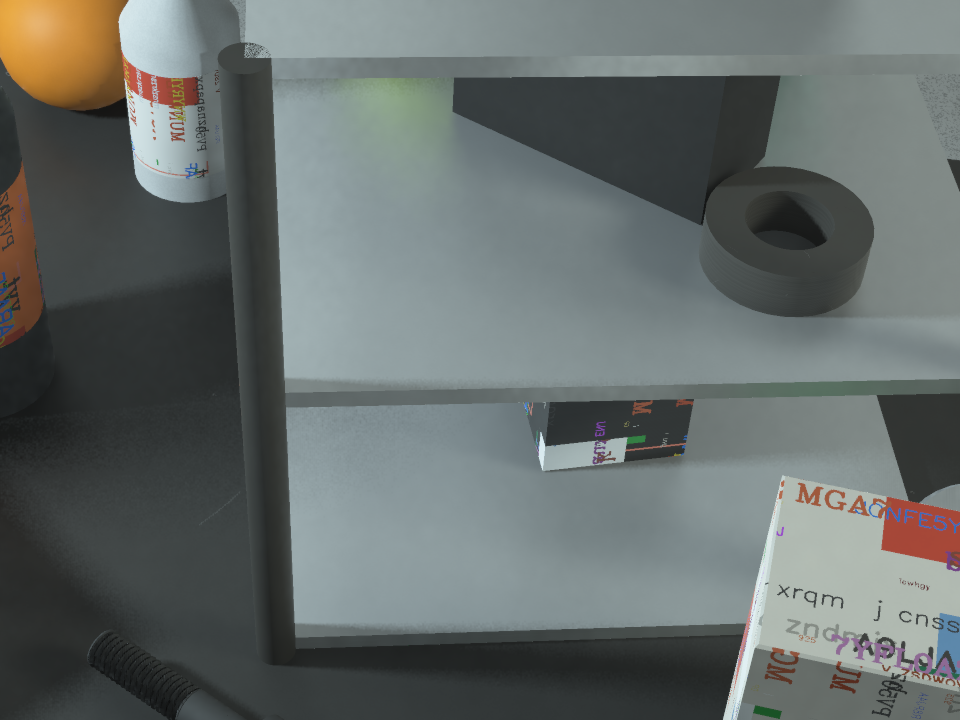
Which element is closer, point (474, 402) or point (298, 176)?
point (474, 402)

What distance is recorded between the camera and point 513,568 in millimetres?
744

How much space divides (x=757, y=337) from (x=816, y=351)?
0.068ft

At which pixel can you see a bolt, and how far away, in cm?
(155, 681), 68.2 cm

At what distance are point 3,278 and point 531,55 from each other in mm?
306

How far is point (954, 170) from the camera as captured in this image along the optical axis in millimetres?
946

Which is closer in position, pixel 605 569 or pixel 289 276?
pixel 289 276

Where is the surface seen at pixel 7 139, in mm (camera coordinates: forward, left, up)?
(716, 181, 84)

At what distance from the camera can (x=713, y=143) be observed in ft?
2.166

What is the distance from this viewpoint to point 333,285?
657 millimetres

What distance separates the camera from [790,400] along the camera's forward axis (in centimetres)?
81.6

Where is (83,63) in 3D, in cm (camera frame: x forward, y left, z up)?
(90.1, 19.1, 14.3)

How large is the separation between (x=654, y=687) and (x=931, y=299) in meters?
0.181

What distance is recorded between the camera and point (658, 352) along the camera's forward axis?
640mm

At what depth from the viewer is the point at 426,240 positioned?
67.6cm

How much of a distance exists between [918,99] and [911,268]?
10.3 cm

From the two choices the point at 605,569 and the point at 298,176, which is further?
the point at 605,569

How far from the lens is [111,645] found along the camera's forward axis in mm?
691
